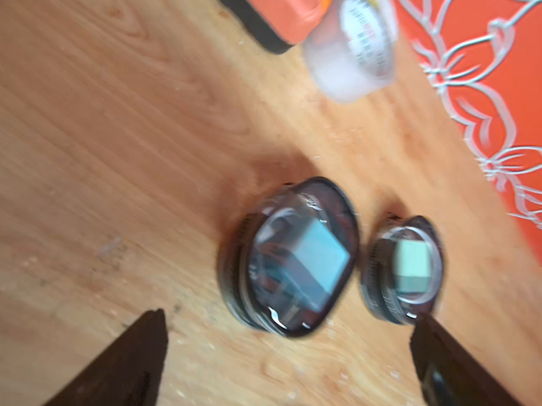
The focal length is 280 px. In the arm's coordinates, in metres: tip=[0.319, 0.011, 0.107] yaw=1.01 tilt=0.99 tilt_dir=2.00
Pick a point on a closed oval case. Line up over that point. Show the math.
Closed oval case: at (234, 273)
Spot straight below the gripper: (191, 300)
Gap right in the image ≈ 0.018 m
Gap up in the image ≈ 0.015 m
Image right, in the arm's axes = (cos(yaw), sin(yaw)) = (cos(1.01), sin(1.01)) = (0.532, 0.847)
Image up, in the arm's axes = (-sin(yaw), cos(yaw)) = (-0.847, 0.532)
Move = gap right × image right + gap up × image up = 0.018 × (0.532, 0.847) + 0.015 × (-0.847, 0.532) = (-0.003, 0.023) m
Goal = tip + move = (0.319, 0.011) + (-0.003, 0.023) = (0.316, 0.034) m
Distance to move = √((-0.003)² + 0.023²) = 0.023 m
Already lined up (within 0.02 m)? 0.023 ≥ 0.02, so no
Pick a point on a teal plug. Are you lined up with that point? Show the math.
Teal plug: at (412, 262)
Spot straight below the gripper: (191, 300)
Gap right in the image ≈ 0.200 m
Gap up in the image ≈ 0.020 m
Image right, in the arm's axes = (cos(yaw), sin(yaw)) = (cos(1.01), sin(1.01)) = (0.532, 0.847)
Image up, in the arm's axes = (-sin(yaw), cos(yaw)) = (-0.847, 0.532)
Move = gap right × image right + gap up × image up = 0.200 × (0.532, 0.847) + 0.020 × (-0.847, 0.532) = (0.089, 0.180) m
Goal = tip + move = (0.319, 0.011) + (0.089, 0.180) = (0.408, 0.191) m
Distance to move = √(0.089² + 0.180²) = 0.201 m
Lined up (within 0.02 m)? 0.201 ≥ 0.02, so no
